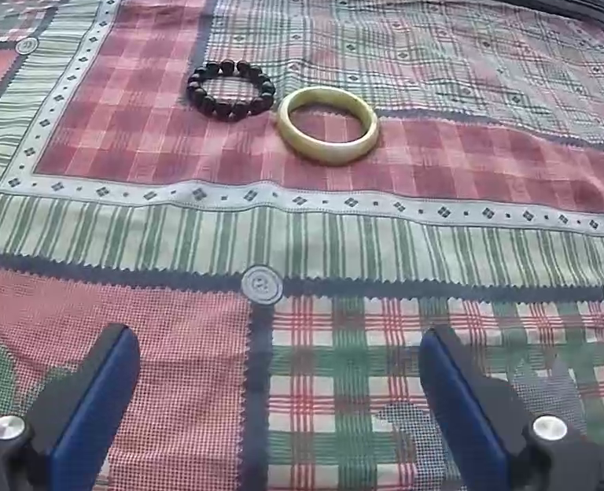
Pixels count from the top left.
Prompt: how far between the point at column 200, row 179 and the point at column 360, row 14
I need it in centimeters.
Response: 29.4 cm.

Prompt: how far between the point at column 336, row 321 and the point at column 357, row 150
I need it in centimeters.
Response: 13.4 cm.

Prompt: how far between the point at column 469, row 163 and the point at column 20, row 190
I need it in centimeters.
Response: 32.5 cm.

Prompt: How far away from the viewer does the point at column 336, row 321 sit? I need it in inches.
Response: 10.3 in.

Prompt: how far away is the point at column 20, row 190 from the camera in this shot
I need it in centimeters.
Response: 28.7 cm.

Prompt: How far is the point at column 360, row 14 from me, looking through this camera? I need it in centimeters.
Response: 47.5 cm.

